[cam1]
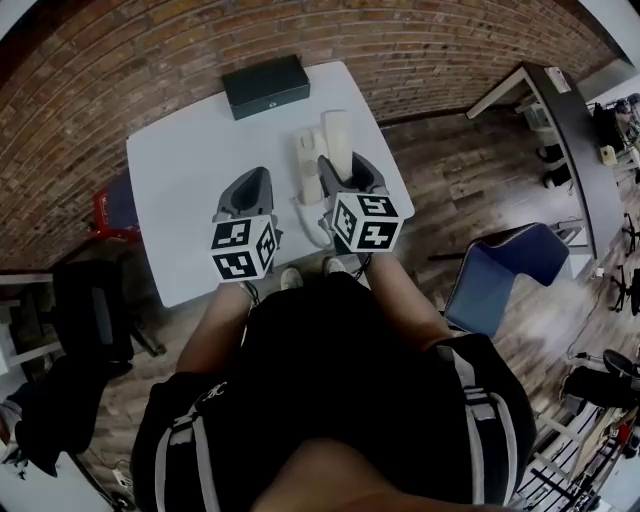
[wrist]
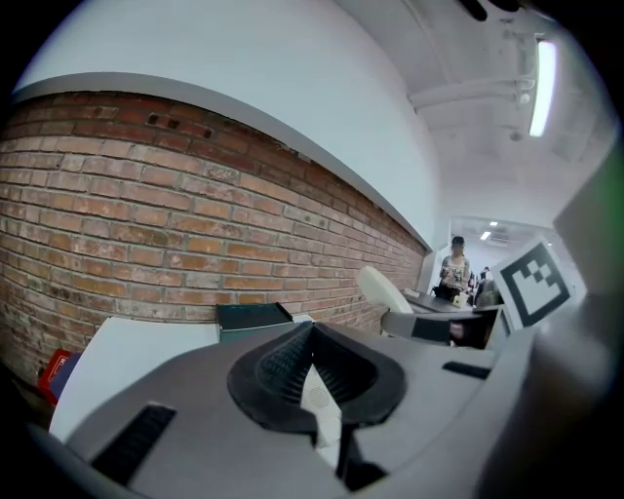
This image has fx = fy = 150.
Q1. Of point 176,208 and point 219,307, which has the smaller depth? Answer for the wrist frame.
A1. point 176,208

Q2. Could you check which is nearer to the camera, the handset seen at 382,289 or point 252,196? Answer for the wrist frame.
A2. handset seen at 382,289

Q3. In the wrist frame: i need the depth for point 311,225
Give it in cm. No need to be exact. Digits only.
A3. 65

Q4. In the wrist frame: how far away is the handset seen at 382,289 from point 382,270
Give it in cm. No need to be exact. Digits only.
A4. 112

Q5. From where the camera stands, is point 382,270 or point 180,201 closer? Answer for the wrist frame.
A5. point 180,201

